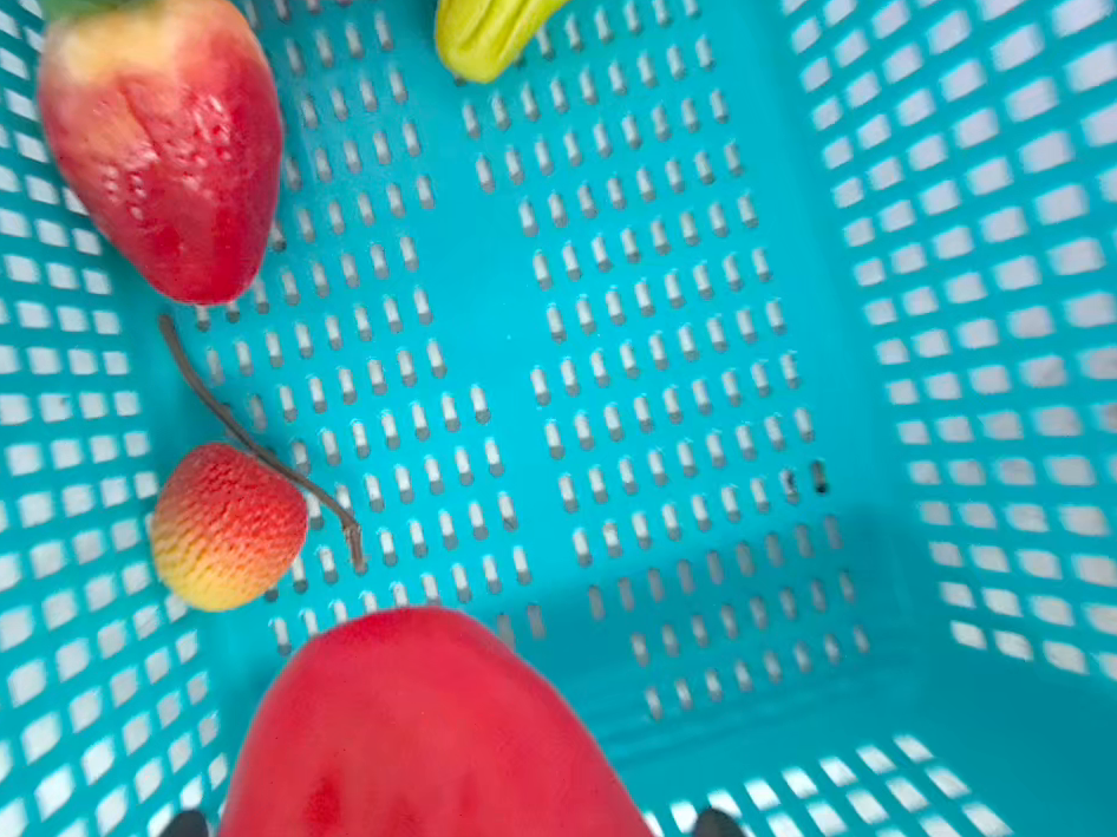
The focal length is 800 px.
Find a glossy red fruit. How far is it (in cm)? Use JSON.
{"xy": [157, 95], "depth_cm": 19.0}
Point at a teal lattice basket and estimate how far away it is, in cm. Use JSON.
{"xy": [810, 350], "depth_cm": 23.2}
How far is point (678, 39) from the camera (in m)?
0.237
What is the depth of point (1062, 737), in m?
0.183
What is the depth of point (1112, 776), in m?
0.170
